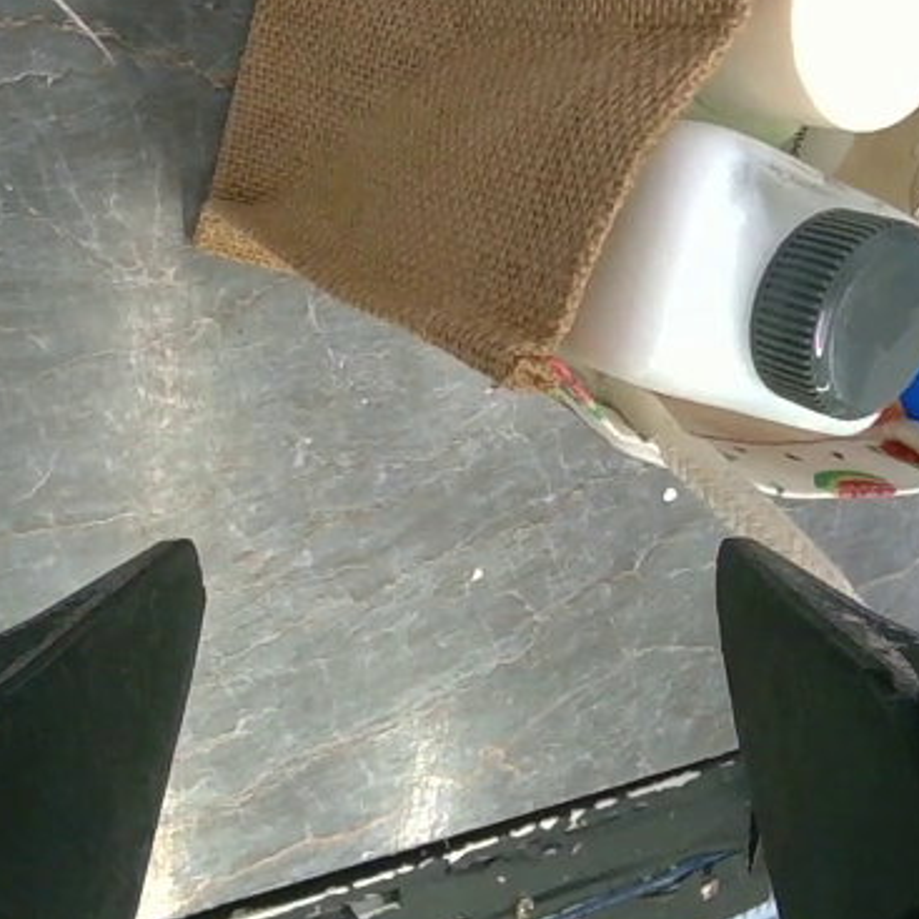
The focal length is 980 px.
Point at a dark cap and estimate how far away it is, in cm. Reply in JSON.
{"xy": [845, 321], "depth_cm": 15.9}
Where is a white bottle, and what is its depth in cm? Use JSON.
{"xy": [757, 289], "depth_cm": 16.4}
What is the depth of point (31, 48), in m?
0.243
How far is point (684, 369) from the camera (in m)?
0.167
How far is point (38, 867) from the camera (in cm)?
9.1
